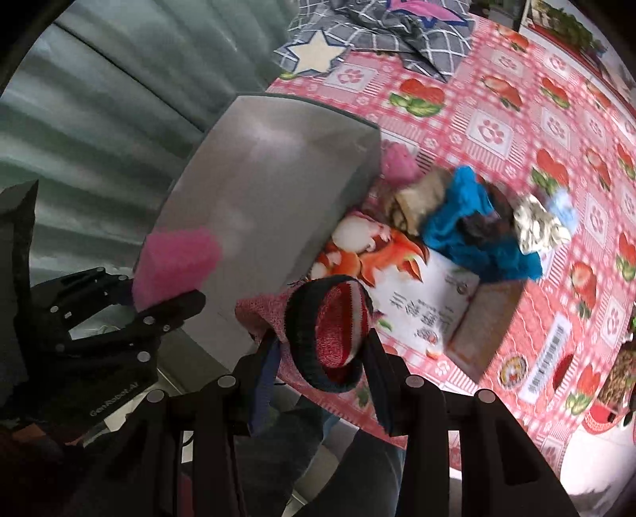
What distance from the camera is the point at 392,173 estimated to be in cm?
26.2

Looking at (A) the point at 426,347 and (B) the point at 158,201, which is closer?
(A) the point at 426,347

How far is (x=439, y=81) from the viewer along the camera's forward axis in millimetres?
273

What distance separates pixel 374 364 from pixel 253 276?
0.15 m

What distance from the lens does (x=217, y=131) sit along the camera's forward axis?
0.25 metres

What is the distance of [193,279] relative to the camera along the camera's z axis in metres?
0.13

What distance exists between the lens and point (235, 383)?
0.08 meters

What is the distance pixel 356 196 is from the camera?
9.72 inches

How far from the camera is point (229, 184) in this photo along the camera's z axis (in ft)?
0.75

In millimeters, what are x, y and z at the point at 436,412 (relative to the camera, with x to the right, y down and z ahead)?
(35, 42, 59)

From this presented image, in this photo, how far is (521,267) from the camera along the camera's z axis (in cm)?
18.7

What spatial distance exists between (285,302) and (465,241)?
0.613ft

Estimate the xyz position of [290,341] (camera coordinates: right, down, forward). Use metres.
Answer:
(-0.013, 0.029, 0.101)

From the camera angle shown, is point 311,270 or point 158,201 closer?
point 311,270

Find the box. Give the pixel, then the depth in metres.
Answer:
[270,191], 0.214 metres

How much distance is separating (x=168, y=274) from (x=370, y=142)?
0.19m

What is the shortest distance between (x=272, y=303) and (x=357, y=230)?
13.5 centimetres

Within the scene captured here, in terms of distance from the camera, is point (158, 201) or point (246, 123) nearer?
point (246, 123)

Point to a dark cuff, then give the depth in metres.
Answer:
(326, 326), 0.104 metres

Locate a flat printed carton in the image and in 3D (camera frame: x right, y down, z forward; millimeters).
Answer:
(429, 302), at (97, 27, 203)
